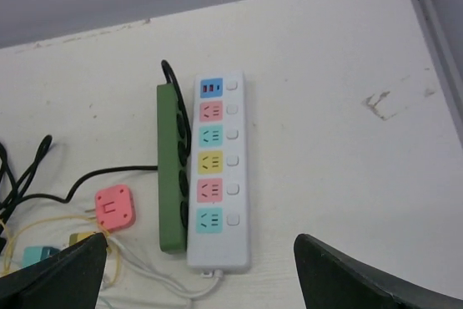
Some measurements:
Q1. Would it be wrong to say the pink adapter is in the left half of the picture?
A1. no

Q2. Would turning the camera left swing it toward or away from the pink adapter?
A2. toward

